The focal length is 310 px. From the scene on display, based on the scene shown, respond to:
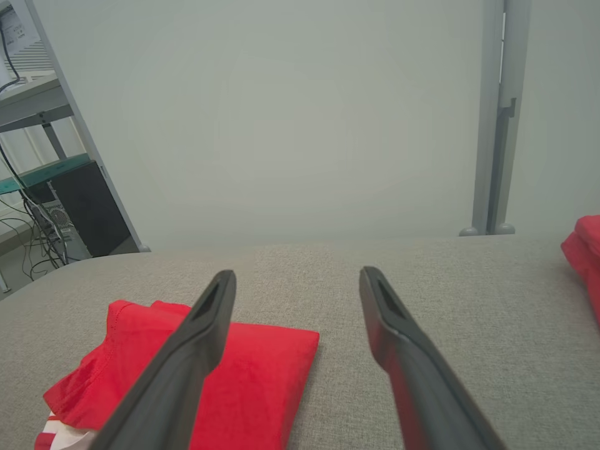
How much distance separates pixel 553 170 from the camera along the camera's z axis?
63.8 centimetres

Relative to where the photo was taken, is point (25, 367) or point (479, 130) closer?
point (25, 367)

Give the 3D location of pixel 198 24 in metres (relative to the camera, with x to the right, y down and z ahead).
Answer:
(-0.219, -0.431, 0.686)

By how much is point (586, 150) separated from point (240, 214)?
77.7 cm

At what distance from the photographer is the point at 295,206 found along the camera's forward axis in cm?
80.2

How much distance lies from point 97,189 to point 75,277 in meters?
1.139

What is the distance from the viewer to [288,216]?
2.689ft

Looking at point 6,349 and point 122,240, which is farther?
point 122,240

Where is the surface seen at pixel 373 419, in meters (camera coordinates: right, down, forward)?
(0.054, 0.142, 0.214)

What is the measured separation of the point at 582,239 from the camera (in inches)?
11.39

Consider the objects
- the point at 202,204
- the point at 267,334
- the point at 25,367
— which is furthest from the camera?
the point at 202,204

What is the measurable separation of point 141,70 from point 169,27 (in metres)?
0.127

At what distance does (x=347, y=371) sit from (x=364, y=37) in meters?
0.619

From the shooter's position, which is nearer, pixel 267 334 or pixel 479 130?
pixel 267 334

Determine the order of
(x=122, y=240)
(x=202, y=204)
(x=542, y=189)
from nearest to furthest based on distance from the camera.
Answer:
1. (x=542, y=189)
2. (x=202, y=204)
3. (x=122, y=240)

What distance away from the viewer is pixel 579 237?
0.293 meters

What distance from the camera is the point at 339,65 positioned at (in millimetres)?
656

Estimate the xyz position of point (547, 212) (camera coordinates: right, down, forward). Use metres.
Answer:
(0.535, -0.028, 0.671)

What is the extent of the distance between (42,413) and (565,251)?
1.840ft

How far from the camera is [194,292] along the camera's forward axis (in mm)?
441

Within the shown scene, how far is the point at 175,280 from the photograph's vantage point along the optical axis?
1.607ft

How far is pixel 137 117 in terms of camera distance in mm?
816

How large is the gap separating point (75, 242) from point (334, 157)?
1.335 metres
